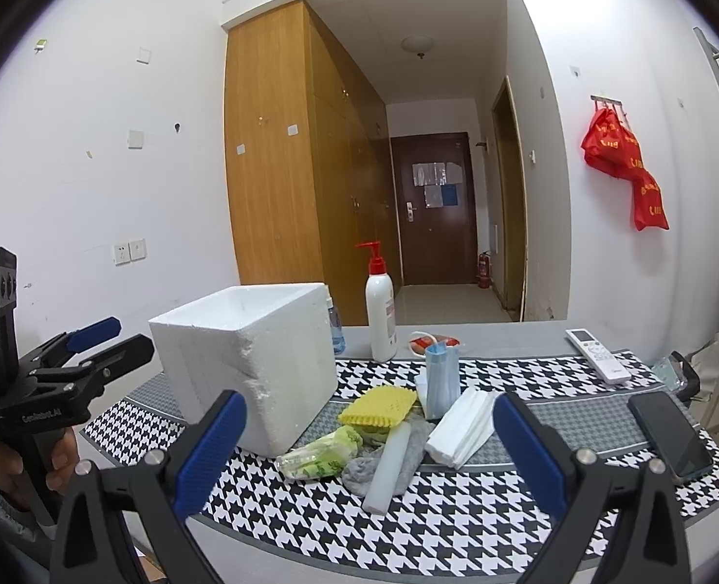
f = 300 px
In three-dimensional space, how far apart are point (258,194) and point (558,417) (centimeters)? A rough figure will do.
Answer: 172 cm
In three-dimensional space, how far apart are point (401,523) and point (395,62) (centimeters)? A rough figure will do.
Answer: 324 cm
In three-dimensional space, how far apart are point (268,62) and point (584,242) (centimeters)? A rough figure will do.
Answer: 199 cm
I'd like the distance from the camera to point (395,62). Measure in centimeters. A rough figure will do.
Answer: 228 cm
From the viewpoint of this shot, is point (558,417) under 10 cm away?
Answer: no
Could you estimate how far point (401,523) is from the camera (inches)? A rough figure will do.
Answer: 8 in
